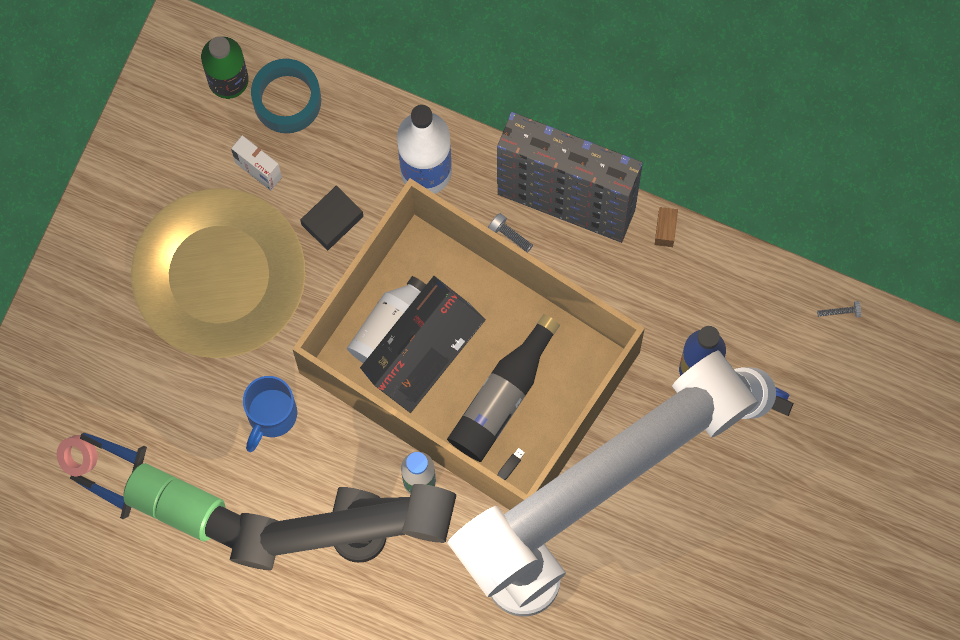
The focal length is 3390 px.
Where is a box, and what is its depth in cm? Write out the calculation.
Pixel: (567, 177)
Opposite edges: (497, 150), (635, 203)
Span in pixels = √((635 − 497)² + (203 − 150)²) = 148 px
Actual span ≈ 21.3 cm
Depth = focal length × actual span ÷ span in pixels = 3390 × 21.3 ÷ 148 = 487.9 cm
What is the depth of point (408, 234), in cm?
500.3
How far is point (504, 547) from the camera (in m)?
4.365
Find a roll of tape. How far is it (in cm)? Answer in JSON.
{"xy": [68, 460], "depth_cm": 477.7}
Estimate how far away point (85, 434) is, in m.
4.754
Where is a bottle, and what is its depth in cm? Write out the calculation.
Pixel: (425, 149)
Opposite edges: (398, 150), (450, 148)
Span in pixels = √((450 − 398)² + (150 − 148)²) = 52 px
Actual span ≈ 7.4 cm
Depth = focal length × actual span ÷ span in pixels = 3390 × 7.4 ÷ 52 = 482.4 cm
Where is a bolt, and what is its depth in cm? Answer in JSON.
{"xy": [842, 310], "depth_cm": 496.1}
